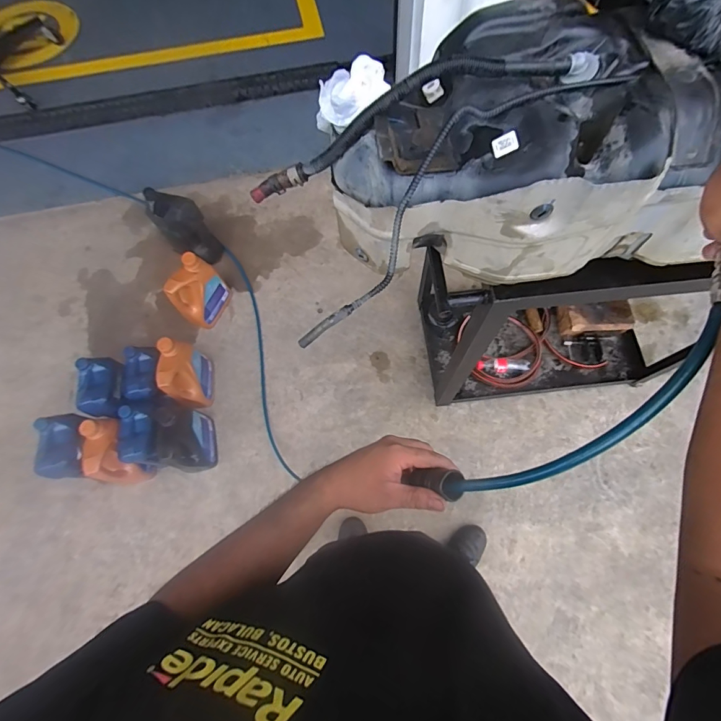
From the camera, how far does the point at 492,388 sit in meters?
1.456

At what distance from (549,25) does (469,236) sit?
334mm

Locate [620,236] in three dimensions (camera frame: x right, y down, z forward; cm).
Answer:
(42.9, -20.5, 62.4)

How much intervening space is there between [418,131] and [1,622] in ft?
6.988

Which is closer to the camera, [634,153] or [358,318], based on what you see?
[634,153]

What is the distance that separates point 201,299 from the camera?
5.023ft

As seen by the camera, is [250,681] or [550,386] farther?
[550,386]

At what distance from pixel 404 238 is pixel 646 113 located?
0.361 m

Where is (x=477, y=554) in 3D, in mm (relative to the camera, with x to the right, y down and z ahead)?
(408, 673, 1312)

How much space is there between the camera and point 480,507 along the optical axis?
1355 mm

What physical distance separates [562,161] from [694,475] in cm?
40.6

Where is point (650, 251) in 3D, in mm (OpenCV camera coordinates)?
(509, -192, 661)

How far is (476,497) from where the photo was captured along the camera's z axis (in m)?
1.351

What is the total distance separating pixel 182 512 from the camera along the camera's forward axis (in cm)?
144.9

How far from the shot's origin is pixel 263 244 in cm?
181.3

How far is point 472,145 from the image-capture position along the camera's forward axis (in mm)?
559

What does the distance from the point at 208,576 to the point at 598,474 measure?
142.8 cm

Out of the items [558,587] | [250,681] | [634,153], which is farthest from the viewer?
[558,587]

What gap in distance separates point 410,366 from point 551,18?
1.113 meters

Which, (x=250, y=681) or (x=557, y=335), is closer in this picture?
(x=250, y=681)

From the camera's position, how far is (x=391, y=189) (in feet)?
1.821

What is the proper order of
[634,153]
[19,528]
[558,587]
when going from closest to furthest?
[634,153] < [558,587] < [19,528]

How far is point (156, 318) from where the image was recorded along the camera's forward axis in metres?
1.617
